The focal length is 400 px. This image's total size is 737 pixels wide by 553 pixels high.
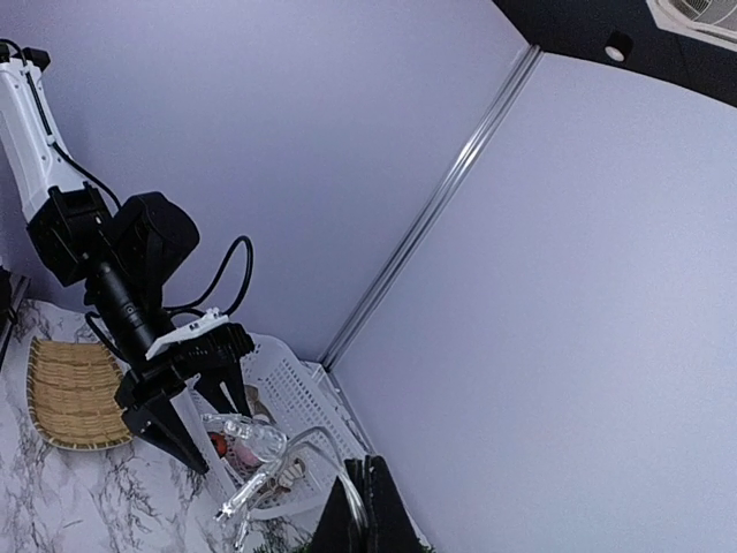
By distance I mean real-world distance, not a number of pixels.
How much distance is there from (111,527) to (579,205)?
0.857m

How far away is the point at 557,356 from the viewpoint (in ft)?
1.909

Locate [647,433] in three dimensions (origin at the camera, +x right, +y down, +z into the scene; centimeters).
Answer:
(41.3, 22.8, 43.0)

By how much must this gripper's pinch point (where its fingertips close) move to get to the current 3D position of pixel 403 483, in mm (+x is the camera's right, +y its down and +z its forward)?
(91, 375, 635)

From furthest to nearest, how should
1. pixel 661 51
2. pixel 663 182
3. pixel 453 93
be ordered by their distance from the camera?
pixel 661 51, pixel 453 93, pixel 663 182

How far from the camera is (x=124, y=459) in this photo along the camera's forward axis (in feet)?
1.462

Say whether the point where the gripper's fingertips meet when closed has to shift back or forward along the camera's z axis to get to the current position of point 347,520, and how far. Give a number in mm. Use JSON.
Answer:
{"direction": "back", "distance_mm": 28}

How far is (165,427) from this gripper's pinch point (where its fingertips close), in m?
0.240

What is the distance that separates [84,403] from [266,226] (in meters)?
0.465

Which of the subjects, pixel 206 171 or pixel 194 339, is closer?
pixel 194 339

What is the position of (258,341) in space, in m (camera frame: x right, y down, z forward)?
(-0.190, 0.130, 0.735)

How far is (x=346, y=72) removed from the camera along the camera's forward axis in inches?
25.89

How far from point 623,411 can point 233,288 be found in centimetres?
74.8

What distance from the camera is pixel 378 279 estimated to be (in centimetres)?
94.4

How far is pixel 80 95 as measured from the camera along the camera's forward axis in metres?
0.488

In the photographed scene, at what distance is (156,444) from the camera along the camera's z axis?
0.933 ft

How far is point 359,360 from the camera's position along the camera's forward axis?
3.081ft

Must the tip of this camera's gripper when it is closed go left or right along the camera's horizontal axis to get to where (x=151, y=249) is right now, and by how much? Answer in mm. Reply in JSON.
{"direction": "left", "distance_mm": 163}

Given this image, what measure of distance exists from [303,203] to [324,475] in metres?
0.510

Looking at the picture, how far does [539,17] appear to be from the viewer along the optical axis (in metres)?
2.103

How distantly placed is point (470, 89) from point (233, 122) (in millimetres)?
501

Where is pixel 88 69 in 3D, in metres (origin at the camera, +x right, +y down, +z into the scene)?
(-0.430, -0.324, 0.473)

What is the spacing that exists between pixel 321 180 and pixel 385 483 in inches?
28.36

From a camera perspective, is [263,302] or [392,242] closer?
[263,302]

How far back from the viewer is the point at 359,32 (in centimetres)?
62.5

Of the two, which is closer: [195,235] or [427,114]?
[195,235]

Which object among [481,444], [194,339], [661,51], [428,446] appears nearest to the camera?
[194,339]
